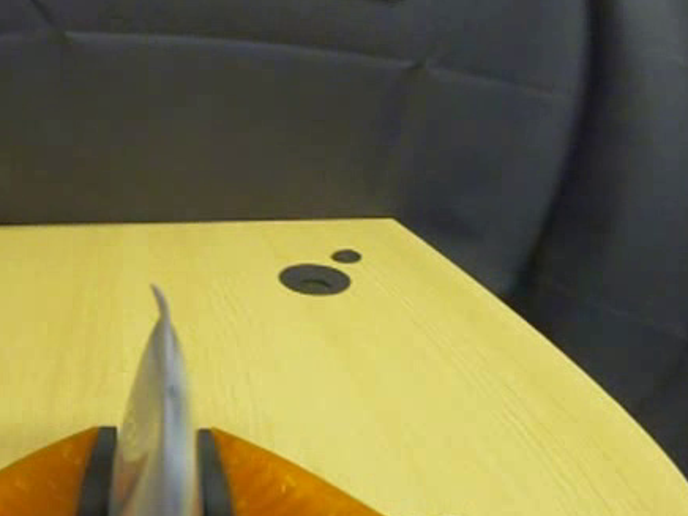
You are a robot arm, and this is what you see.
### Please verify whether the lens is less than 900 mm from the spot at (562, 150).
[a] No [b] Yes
[b]

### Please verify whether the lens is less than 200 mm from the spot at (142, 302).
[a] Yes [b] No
[b]

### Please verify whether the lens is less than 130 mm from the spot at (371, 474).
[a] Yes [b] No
[b]

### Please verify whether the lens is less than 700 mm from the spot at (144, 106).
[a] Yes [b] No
[a]

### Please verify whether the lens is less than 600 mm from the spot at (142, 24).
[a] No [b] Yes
[b]

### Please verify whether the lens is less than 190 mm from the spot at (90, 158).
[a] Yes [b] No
[b]

